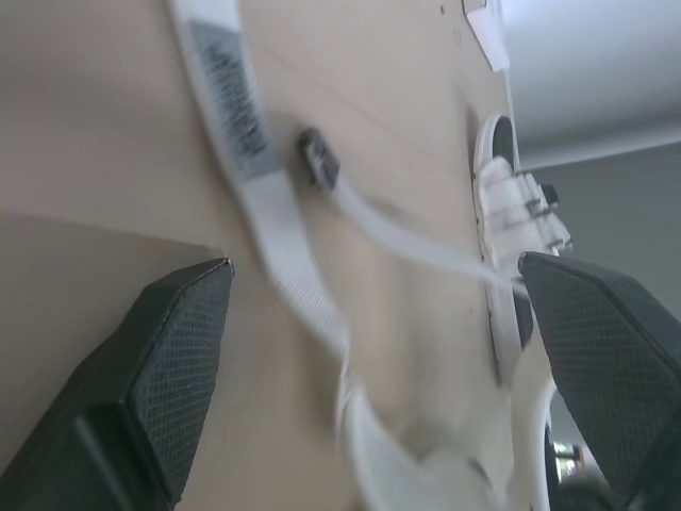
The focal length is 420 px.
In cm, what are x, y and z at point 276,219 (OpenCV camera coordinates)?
(-1.9, -0.9, 11.9)

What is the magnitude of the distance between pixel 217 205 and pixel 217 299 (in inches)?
1.17

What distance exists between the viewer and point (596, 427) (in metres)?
0.07

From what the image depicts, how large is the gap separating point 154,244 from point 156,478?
48mm

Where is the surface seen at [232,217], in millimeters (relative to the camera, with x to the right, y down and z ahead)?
(-29, -9, 111)

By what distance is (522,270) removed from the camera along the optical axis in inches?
4.11

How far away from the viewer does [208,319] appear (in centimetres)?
8.3

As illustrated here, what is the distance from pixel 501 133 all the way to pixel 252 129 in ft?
1.07

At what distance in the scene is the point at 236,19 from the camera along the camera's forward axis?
0.12 meters

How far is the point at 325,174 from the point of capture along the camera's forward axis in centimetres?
13.7

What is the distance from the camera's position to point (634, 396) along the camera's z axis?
0.07 meters

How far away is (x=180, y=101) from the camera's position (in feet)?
0.33

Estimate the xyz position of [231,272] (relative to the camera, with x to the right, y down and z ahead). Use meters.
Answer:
(-0.025, 0.005, 0.096)

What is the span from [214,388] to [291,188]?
6.4 cm

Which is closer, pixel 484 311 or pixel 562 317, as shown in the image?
pixel 562 317

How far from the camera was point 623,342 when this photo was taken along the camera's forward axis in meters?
0.07

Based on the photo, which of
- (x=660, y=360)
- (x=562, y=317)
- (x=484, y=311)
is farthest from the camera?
(x=484, y=311)

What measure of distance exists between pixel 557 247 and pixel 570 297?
0.32 m

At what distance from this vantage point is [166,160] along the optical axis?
0.316 ft

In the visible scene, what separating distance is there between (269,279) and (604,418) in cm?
8.3

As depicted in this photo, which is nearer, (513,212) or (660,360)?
(660,360)

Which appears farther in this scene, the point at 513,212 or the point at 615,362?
the point at 513,212

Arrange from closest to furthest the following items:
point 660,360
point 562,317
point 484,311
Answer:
point 660,360 → point 562,317 → point 484,311
